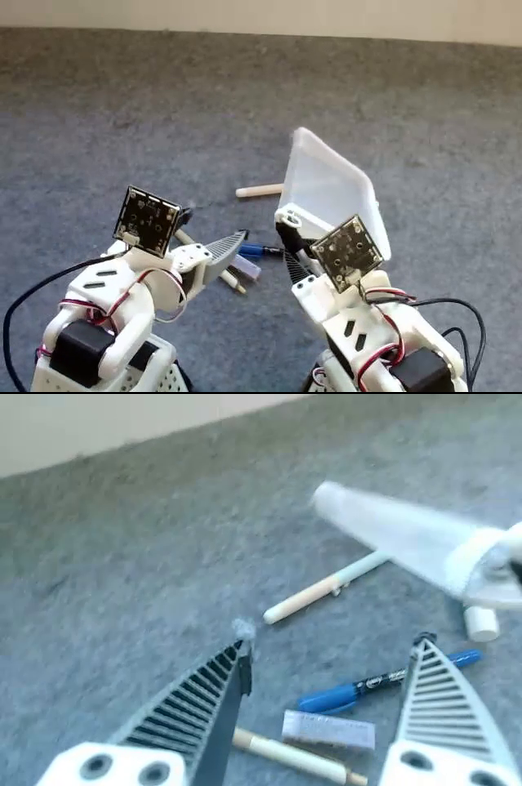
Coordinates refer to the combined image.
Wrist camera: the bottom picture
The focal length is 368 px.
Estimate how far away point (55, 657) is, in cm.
29.9
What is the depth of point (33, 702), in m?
0.279
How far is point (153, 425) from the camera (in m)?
0.462
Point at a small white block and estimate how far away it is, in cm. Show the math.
Location: (328, 729)
Edges: (283, 724), (374, 737)
Size in pixels = sqrt((374 - 283)^2 + (737 - 724)^2) = 92 px
True size: about 5.8 cm
Depth = focal length * true size / size in pixels = 368 * 5.8 / 92 = 23.2 cm
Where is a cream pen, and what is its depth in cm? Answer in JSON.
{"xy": [294, 756], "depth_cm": 23.9}
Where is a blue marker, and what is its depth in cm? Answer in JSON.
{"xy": [359, 689], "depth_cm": 26.3}
